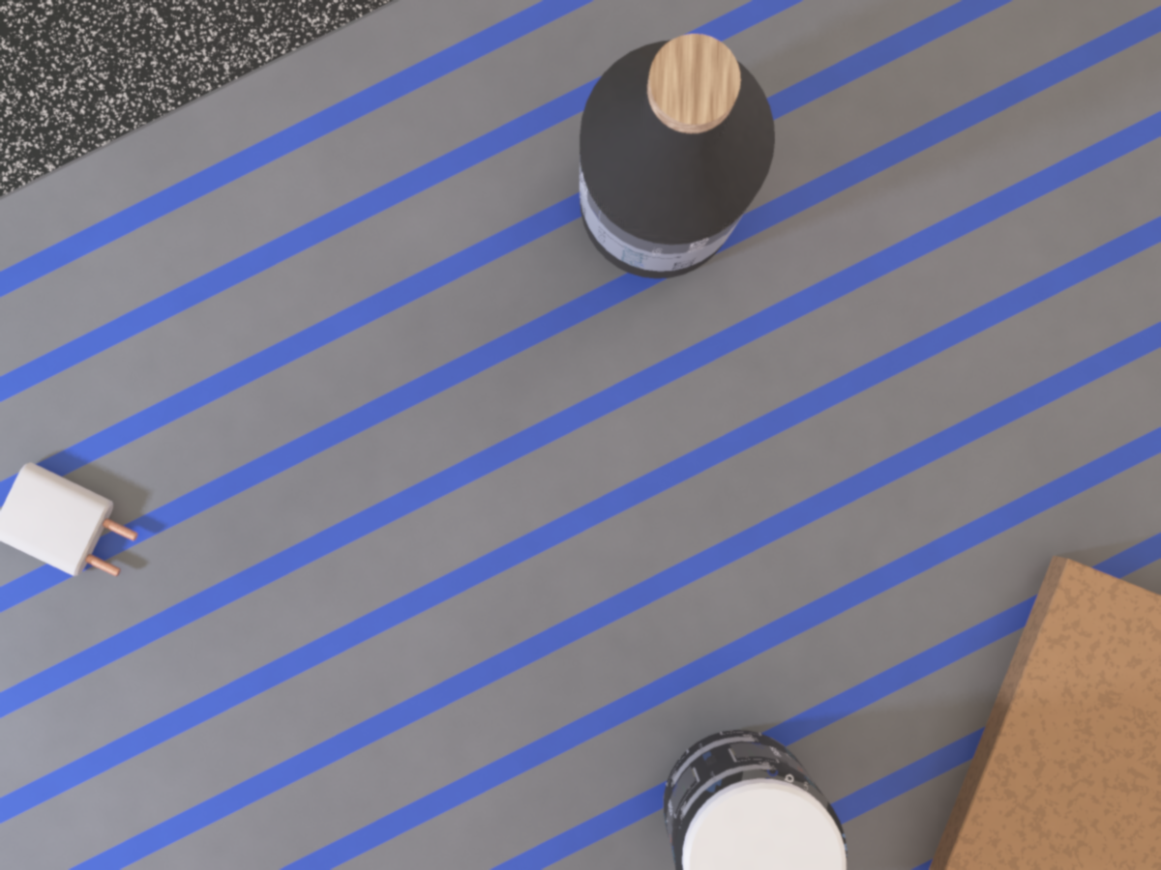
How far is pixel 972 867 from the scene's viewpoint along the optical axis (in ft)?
2.970

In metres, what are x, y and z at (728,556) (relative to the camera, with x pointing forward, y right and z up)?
(0.937, 0.071, -0.059)

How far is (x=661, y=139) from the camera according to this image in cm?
68.5

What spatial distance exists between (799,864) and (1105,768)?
0.636 feet

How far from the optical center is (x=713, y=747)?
892mm

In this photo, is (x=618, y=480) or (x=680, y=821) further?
(x=618, y=480)

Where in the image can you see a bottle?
(671, 155)

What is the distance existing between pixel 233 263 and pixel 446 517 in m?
0.161

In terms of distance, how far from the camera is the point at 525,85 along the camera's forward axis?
0.940 m

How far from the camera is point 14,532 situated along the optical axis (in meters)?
0.923

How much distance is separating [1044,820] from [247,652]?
38.6 centimetres

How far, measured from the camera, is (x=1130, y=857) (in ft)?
2.970

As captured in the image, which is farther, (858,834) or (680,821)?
(858,834)

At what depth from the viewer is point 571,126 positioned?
3.082 feet

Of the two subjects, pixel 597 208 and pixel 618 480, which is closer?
pixel 597 208

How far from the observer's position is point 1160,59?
94.0 centimetres

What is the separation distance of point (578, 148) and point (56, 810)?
16.04 inches

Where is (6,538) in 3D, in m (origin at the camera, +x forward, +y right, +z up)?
(0.924, -0.274, -0.050)
